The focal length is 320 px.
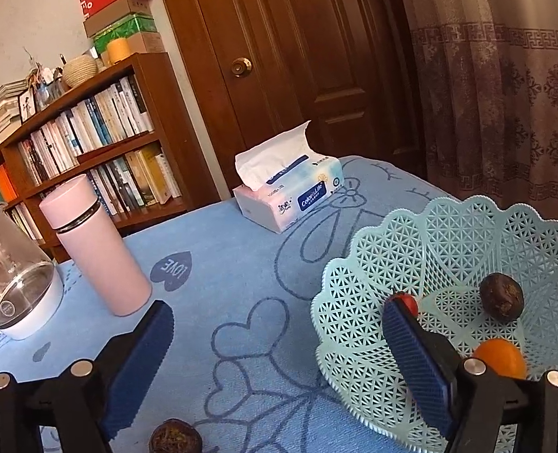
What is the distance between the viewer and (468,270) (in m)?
0.24

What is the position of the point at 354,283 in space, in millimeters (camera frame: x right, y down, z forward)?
(59, 45, 241)

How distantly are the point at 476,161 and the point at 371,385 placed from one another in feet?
2.49

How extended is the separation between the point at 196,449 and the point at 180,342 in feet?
0.39

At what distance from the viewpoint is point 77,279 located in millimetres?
427

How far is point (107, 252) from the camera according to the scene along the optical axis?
30.4 centimetres

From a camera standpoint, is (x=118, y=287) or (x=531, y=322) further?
(x=118, y=287)

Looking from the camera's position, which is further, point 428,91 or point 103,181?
point 103,181

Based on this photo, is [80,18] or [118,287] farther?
[80,18]

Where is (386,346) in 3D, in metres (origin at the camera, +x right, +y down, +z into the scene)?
(0.080, 0.091, 0.216)

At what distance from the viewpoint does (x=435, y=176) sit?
3.095 feet

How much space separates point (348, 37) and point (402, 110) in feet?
1.09

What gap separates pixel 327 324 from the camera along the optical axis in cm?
20.5

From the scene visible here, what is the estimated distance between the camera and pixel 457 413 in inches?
2.32

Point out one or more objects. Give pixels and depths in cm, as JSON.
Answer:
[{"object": "blue-clothed desk", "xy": [229, 279], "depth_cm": 34.1}]

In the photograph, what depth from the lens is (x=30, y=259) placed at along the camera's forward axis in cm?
35.4

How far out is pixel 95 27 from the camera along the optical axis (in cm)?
80.1

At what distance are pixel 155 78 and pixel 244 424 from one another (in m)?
0.99
